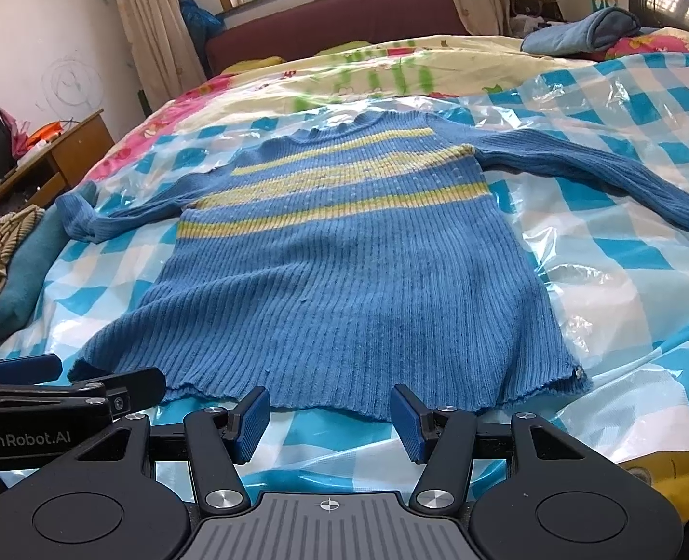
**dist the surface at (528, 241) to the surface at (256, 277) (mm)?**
211

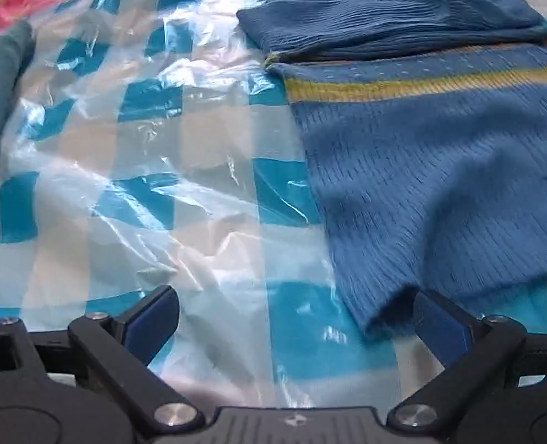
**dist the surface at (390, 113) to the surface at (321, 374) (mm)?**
203

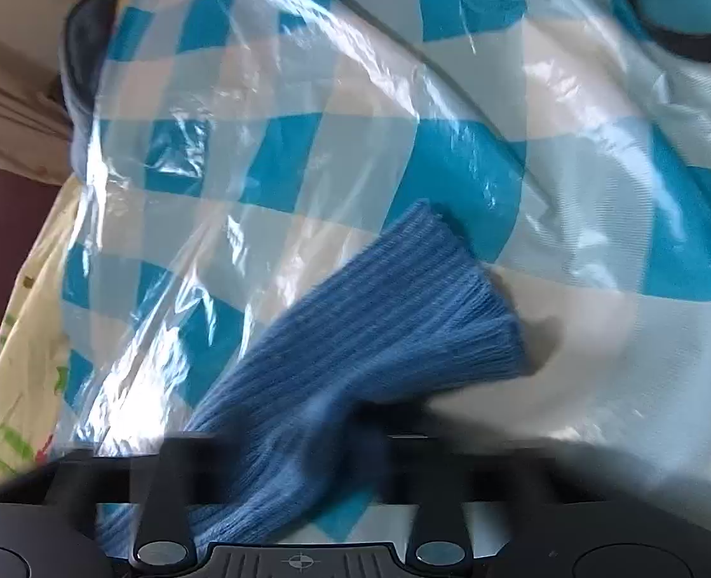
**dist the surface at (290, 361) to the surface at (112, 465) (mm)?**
69

